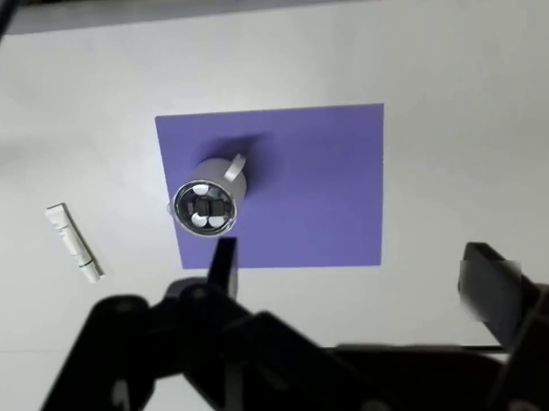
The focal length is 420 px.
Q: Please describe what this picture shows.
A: The picture shows a pale surface viewed from above, with a light-coloured, cup-like container on a purple sheet, a slim white object to the left, and dark gripper parts along the lower edge.
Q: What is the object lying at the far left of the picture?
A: It is a slim white object with a dark band near one end, resembling a marker pen.
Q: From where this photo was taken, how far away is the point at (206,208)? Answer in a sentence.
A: I'd say 55.2 centimetres.
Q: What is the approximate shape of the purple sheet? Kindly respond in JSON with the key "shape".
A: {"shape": "rectangle"}
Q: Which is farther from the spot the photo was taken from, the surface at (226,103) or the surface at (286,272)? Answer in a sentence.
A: The surface at (286,272) is the more distant one.
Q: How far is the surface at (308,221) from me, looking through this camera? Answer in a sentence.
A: That's 65.4 centimetres.
